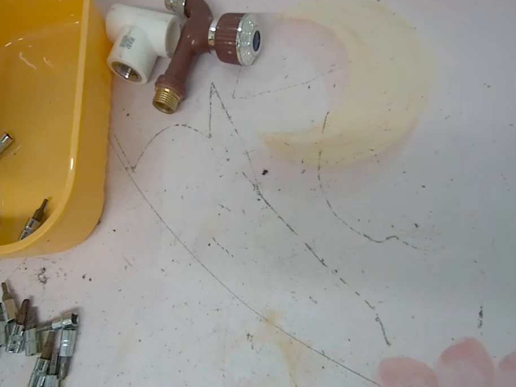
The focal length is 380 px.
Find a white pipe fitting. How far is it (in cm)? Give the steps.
Location: (145, 32)
Edges: (110, 40), (174, 51)
Span in pixels = √((174 - 110)² + (51 - 40)²) = 65 px
Actual span ≈ 5.5 cm
Depth = focal length · actual span / span in pixels = 380 · 5.5 / 65 = 32.2 cm
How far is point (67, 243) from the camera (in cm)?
28.6
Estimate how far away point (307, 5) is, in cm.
33.6
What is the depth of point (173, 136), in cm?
32.9
